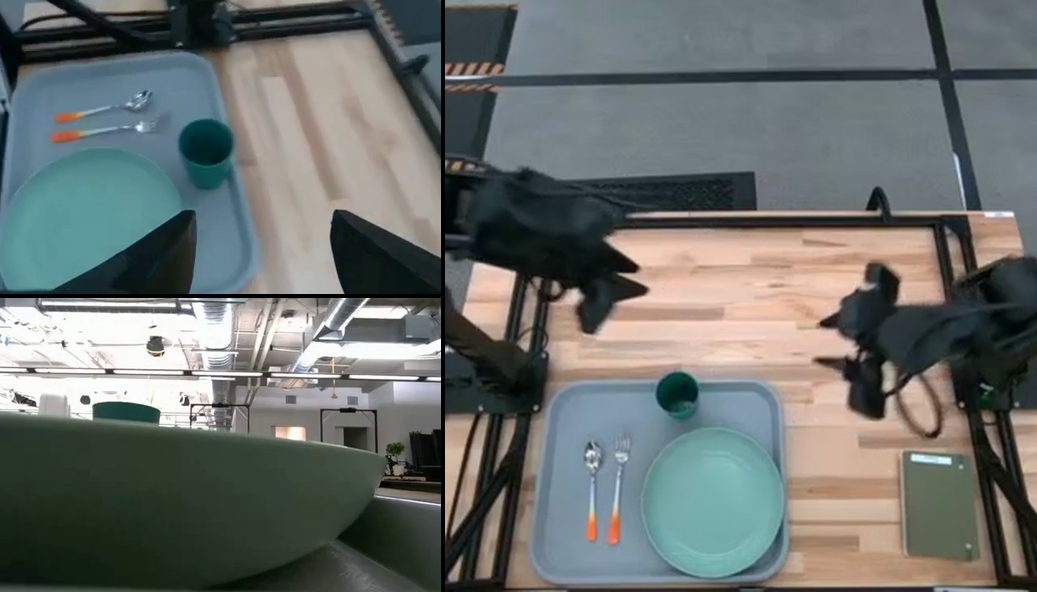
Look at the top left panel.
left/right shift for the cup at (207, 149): left: 51 mm
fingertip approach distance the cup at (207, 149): 413 mm
